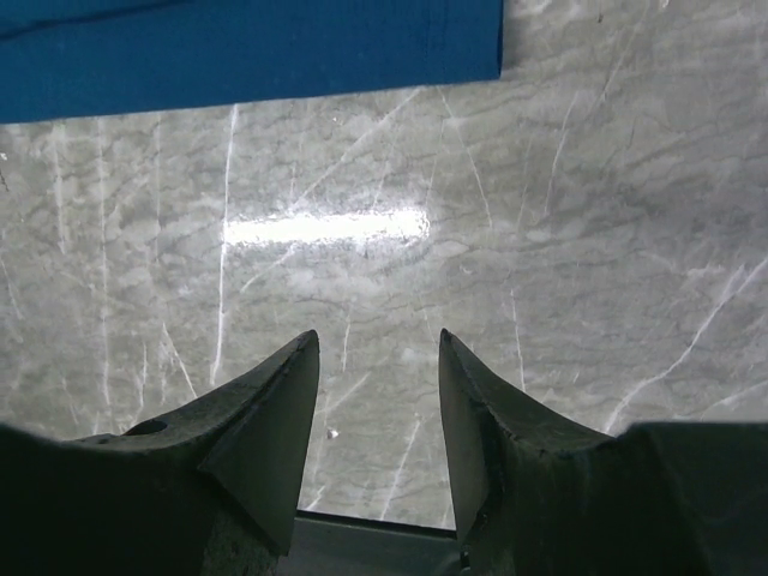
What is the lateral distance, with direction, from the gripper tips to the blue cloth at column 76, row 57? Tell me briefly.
That's 146 mm to the left.
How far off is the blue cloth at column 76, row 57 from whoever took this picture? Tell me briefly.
About 220 mm from the camera.
